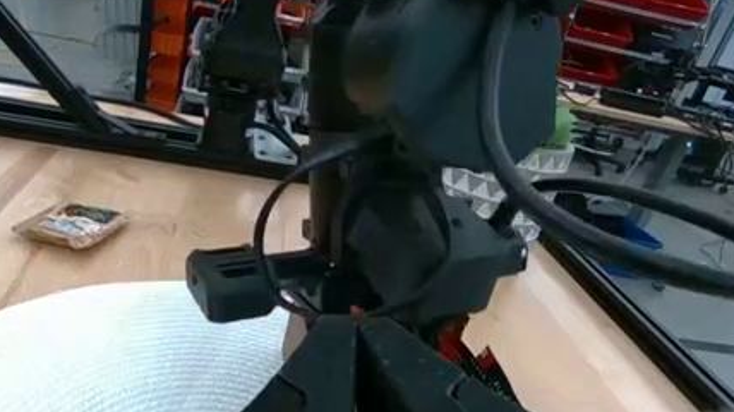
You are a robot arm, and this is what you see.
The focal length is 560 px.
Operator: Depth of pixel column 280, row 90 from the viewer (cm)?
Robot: That's 60.6 cm.
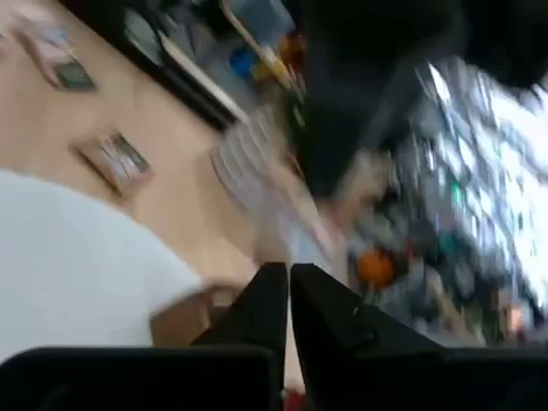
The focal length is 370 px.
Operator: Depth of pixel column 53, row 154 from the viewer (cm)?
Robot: That's 26.0 cm.
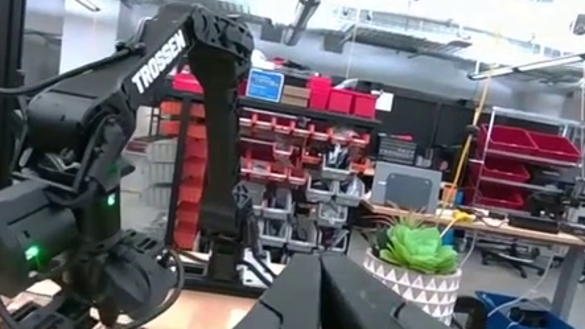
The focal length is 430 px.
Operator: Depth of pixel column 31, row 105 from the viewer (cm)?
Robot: That's 34.8 cm.
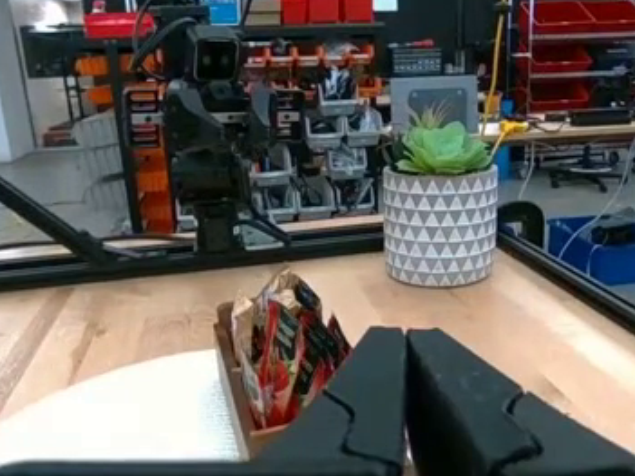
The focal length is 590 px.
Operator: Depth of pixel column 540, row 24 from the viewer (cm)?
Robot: That's 373.6 cm.
